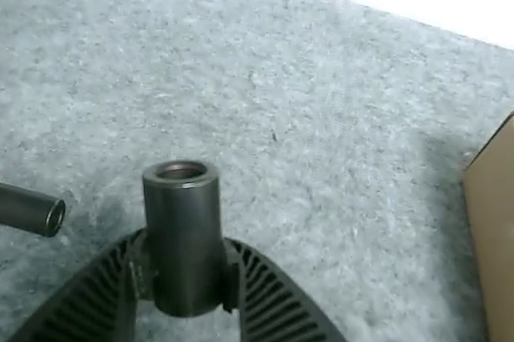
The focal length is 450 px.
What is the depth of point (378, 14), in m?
0.389
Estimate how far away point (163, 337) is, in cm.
17.6
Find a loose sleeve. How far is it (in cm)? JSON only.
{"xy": [21, 207], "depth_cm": 19.6}
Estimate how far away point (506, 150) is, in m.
0.223
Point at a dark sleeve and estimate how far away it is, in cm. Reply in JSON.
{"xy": [182, 228], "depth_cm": 10.8}
